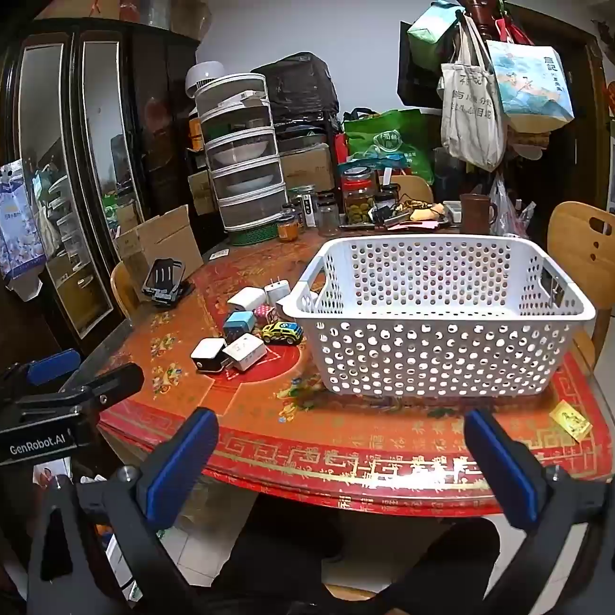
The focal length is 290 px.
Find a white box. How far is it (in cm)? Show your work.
Position in the image: (248, 349)
Edges: (233, 360), (260, 339)
Apparent span = sqrt((260 - 233)^2 + (360 - 339)^2) = 34 px
Real span ≈ 4.9 cm
Distance from the camera = focal length * real span / apparent span = 290 * 4.9 / 34 = 41.8 cm
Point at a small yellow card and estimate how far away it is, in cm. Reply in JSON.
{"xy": [563, 415], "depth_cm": 24.8}
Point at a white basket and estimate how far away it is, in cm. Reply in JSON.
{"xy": [437, 340], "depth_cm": 24.3}
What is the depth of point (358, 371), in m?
0.292
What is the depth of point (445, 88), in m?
0.726
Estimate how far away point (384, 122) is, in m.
1.093
